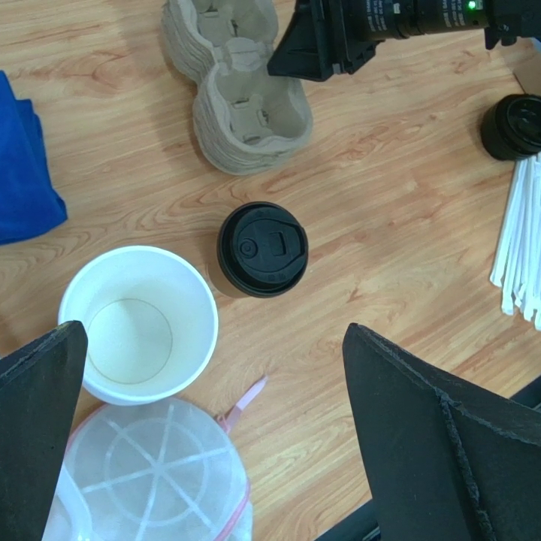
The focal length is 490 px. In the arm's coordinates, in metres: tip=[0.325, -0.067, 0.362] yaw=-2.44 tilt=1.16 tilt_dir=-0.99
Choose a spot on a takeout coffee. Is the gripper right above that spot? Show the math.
Takeout coffee: pixel (262, 249)
Spot straight below the gripper: (138, 377)
Error right in the picture ≈ 0.109 m
Error up in the picture ≈ 0.118 m
Picture right, in the arm's axes = (cos(yaw), sin(yaw)) = (cos(-2.44), sin(-2.44)) = (-0.764, -0.645)
Picture up, in the arm's axes = (-sin(yaw), cos(yaw)) = (0.645, -0.764)
Move = error right * picture right + error up * picture up = 0.109 * (-0.764, -0.645) + 0.118 * (0.645, -0.764) = (-0.007, -0.160) m
New position = tip + move = (0.325, -0.067) + (-0.007, -0.160) = (0.318, -0.227) m
Length of the move = sqrt((-0.007)^2 + (-0.160)^2) = 0.160 m
Lined up (within 0.02 m)? 0.160 >= 0.02, so no
